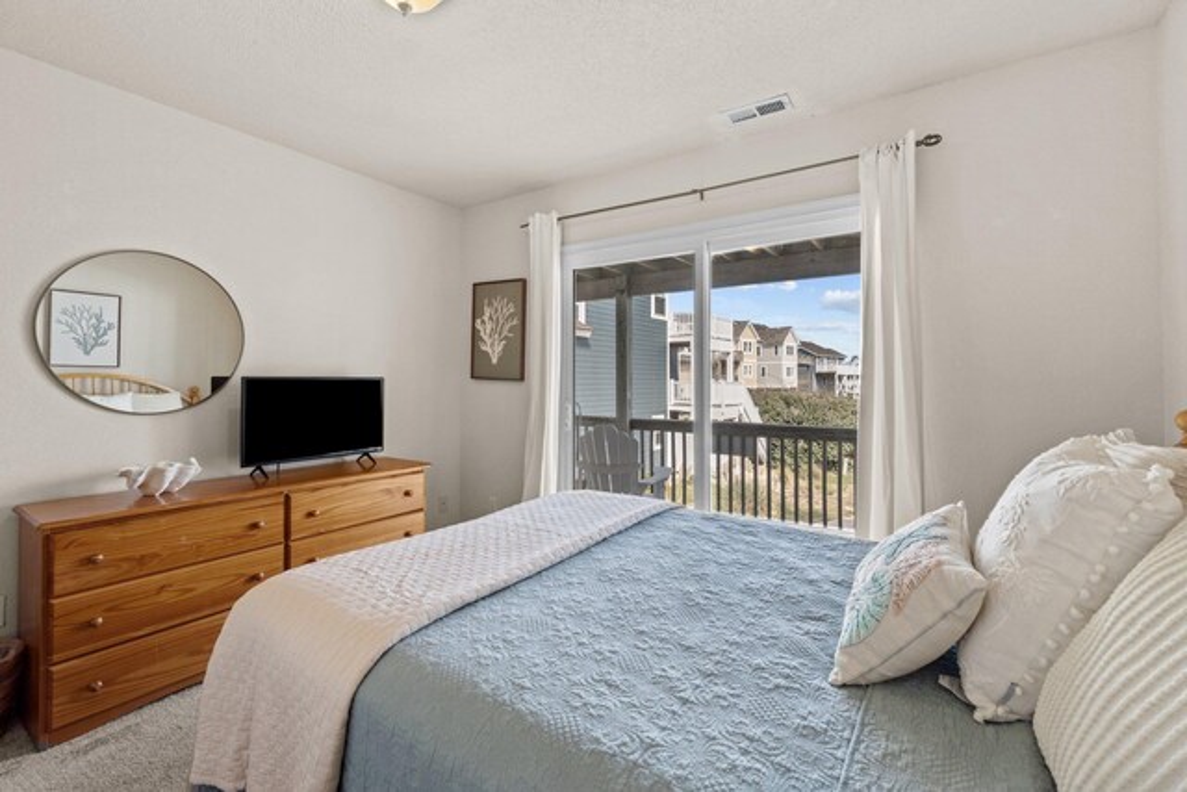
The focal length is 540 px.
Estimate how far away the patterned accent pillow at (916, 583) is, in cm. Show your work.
Opposite edges: (828, 675), (986, 585)
Actual size: about 32.9 cm
Size in pixels = sqrt((986 - 828)^2 + (675 - 585)^2) = 182 px
Distance from the camera = focal length * actual size / size in pixels = 540 * 32.9 / 182 = 97.6 cm
